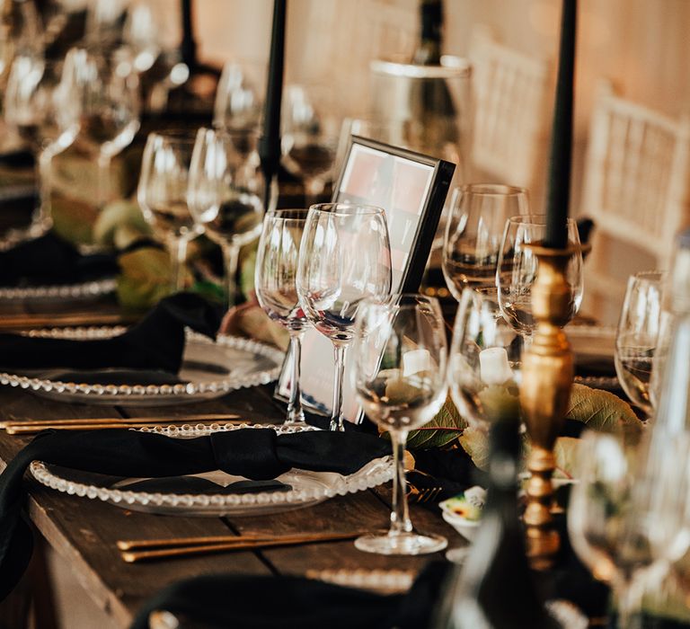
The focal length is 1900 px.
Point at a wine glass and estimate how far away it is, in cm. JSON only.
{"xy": [401, 395], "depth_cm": 160.2}
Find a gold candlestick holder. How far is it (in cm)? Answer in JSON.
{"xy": [547, 396], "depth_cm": 157.9}
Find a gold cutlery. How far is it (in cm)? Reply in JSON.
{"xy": [217, 544], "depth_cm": 160.9}
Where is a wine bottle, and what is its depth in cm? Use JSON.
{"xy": [495, 556], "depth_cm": 129.7}
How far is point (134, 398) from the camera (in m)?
2.037
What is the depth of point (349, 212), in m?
1.827
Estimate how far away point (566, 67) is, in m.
1.580
